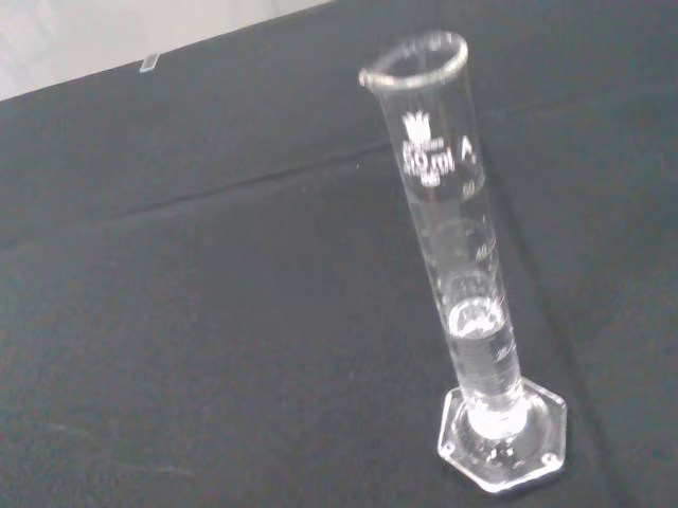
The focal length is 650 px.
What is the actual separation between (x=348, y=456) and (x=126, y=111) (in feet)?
1.719

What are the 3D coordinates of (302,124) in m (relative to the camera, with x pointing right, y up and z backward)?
(-0.035, 0.118, -0.583)

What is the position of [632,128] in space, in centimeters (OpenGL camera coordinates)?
(20.0, 8.7, -44.9)

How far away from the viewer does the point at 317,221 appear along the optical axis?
1.545 feet

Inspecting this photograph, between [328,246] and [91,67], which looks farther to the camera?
[91,67]

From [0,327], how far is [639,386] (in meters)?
0.433

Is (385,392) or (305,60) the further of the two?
(305,60)

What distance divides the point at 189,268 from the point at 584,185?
10.98 inches

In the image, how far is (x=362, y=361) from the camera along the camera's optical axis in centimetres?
36.4

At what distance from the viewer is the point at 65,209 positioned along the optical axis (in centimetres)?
59.3

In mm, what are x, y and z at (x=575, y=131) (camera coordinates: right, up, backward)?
(166, 88, -463)

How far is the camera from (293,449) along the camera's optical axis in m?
0.335

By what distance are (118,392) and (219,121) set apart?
0.318 m

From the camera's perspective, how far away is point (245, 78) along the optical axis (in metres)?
0.687

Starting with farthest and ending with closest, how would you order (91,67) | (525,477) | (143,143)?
1. (91,67)
2. (143,143)
3. (525,477)

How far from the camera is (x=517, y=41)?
0.581m

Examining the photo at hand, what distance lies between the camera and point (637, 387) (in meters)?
0.307

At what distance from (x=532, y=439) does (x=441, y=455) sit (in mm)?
43

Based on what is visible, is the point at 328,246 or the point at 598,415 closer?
the point at 598,415

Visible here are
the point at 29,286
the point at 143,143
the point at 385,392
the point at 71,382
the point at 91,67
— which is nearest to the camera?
the point at 385,392

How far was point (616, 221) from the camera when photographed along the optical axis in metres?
0.389

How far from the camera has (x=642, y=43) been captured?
0.523 meters

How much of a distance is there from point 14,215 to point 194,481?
1.271 feet
